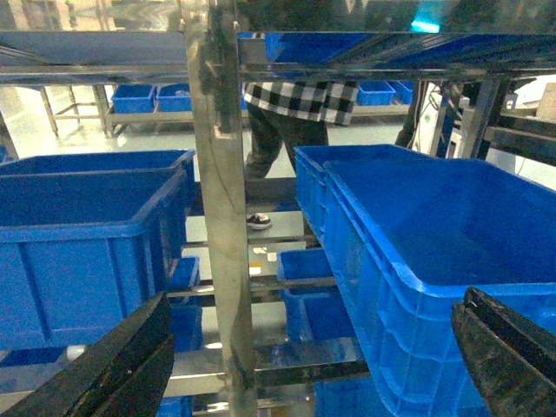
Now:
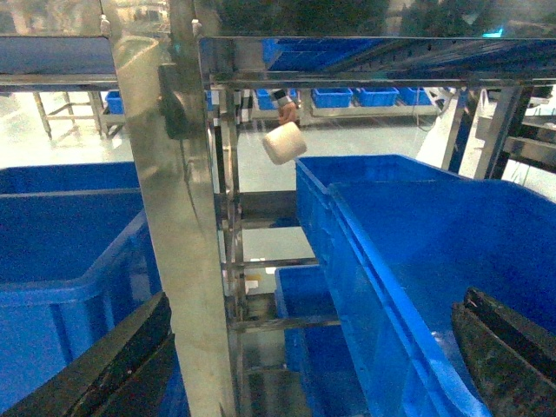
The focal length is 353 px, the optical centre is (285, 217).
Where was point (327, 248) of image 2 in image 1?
[323, 220]
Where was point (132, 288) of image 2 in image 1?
[162, 240]
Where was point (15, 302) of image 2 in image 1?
[83, 235]
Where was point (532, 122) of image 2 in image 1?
[511, 114]
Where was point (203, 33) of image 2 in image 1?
[239, 30]
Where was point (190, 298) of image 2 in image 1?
[223, 213]
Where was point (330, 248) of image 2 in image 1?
[326, 219]
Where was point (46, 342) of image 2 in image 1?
[103, 270]
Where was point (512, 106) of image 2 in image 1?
[491, 98]
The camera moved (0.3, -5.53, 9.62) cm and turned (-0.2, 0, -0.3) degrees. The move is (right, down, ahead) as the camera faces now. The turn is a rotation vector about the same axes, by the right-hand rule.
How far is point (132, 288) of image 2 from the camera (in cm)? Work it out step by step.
Match in image 1: (162, 240)
Lens distortion: small
Corrected for the turn = (162, 240) rotated by (0.2, 0, 0.3) degrees = (162, 238)
Disparity in y = 238 - 288 = -50 px
Pixels from centre = 238 - 217 = 21 px
Depth = (focal length * move down - pixels from centre * move ahead) / disparity = (353 * (-5.53) - 21 * 9.62) / (-50) = (-1952.09 - 202.02) / (-50) = -2154.11 / (-50) = 43.1 cm
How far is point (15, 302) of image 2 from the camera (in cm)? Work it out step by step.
Match in image 1: (83, 235)
Lens distortion: small
Corrected for the turn = (83, 235) rotated by (0.2, 0, 0.3) degrees = (83, 233)
Disparity in y = 233 - 302 = -69 px
Pixels from centre = 233 - 217 = 16 px
Depth = (focal length * move down - pixels from centre * move ahead) / disparity = (353 * (-5.53) - 16 * 9.62) / (-69) = (-1952.09 - 153.92) / (-69) = -2106.01 / (-69) = 30.5 cm
